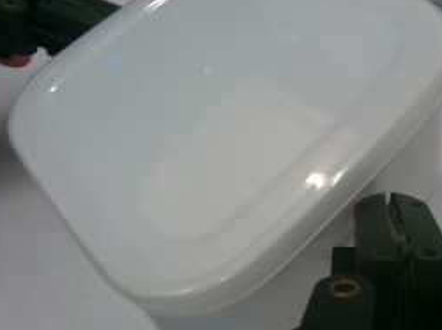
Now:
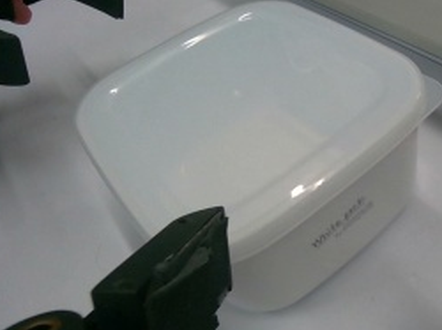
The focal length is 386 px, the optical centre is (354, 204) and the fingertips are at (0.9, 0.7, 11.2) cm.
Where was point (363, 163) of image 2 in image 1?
[388, 145]
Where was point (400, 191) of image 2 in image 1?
[427, 170]
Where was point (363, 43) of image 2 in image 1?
out of view
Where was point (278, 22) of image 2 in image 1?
out of view
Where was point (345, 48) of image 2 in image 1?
out of view
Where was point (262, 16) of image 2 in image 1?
out of view
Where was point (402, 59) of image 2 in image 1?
[420, 2]
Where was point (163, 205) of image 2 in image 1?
[132, 238]
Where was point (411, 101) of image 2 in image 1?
[438, 57]
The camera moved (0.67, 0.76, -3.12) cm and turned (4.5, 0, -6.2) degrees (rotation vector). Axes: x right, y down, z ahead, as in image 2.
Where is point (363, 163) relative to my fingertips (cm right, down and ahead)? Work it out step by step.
Same point in image 1: (388, 145)
Lens distortion: small
Without the rotation = (388, 145) rotated by (-4.5, 0, 6.2) degrees = (392, 180)
Disparity in x = 392 - 363 = 29 px
Pixels from centre = 392 - 354 = 38 px
Depth = (focal length * move right - pixels from centre * move ahead) / disparity = (386 * 0.67 - 38 * (-3.12)) / 29 = (258.62 - (-118.56)) / 29 = 377.18 / 29 = 13.0 cm
Right of the camera = (x - centre x) * depth / focal length = (363 - 354) * 13.0 / 386 = 0.3 cm
Down from the camera = (y - centre y) * depth / focal length = (163 - 204) * 13.0 / 386 = -1.4 cm
Offset = (right, down, depth) - fingertips = (0.3, -1.4, 13.0) - (0.9, 0.7, 11.2) = (-0.6, -2.1, 1.8) cm
Between the fingers? no
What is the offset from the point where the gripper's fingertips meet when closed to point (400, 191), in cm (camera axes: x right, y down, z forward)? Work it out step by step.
Same point in image 1: (427, 170)
Lens distortion: small
Without the rotation = (427, 170) rotated by (-4.5, 0, 6.2) degrees = (428, 208)
Disparity in x = 428 - 400 = 28 px
Pixels from centre = 428 - 354 = 74 px
Depth = (focal length * move right - pixels from centre * move ahead) / disparity = (386 * 0.67 - 74 * (-3.12)) / 28 = (258.62 - (-230.88)) / 28 = 489.5 / 28 = 17.5 cm
Right of the camera = (x - centre x) * depth / focal length = (400 - 354) * 17.5 / 386 = 2.1 cm
Down from the camera = (y - centre y) * depth / focal length = (191 - 204) * 17.5 / 386 = -0.6 cm
Offset = (right, down, depth) - fingertips = (2.1, -0.6, 17.5) - (0.9, 0.7, 11.2) = (1.2, -1.3, 6.3) cm
Between the fingers? no
